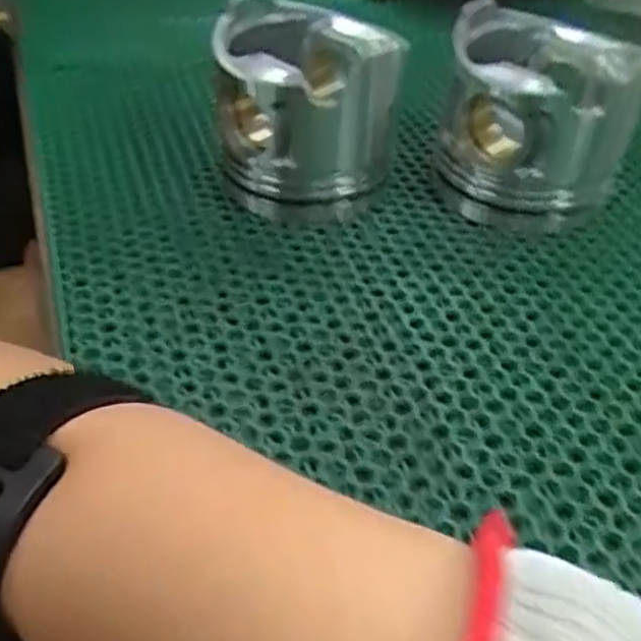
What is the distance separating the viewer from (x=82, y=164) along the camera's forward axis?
0.898 meters

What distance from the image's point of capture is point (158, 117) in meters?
0.853

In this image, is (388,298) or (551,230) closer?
(388,298)

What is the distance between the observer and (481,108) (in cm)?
43.0

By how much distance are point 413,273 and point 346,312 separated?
0.052 metres

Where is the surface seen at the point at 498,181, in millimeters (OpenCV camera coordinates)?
(107, -84, 443)

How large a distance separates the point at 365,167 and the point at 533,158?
3.82 inches

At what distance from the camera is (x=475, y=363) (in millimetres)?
360

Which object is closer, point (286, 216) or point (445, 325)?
point (445, 325)

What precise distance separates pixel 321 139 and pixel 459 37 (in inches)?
3.99

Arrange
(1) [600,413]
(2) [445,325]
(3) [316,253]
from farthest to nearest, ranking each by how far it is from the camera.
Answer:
1. (3) [316,253]
2. (2) [445,325]
3. (1) [600,413]

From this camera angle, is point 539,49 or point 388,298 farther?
point 539,49

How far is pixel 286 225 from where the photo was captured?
43.7 centimetres

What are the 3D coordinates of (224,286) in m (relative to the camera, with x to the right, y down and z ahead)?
(-0.054, -0.019, 0.396)

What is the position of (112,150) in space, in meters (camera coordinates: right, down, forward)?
(-0.262, -0.214, 0.896)

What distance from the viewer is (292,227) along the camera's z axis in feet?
1.428

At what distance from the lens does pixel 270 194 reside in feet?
1.453

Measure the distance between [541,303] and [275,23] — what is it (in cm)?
25.4

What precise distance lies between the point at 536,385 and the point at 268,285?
15.4 centimetres

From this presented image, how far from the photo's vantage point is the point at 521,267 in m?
0.426

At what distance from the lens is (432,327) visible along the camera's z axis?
0.378 metres

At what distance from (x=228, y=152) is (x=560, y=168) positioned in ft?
0.654

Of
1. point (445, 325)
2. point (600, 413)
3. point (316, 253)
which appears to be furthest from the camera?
point (316, 253)
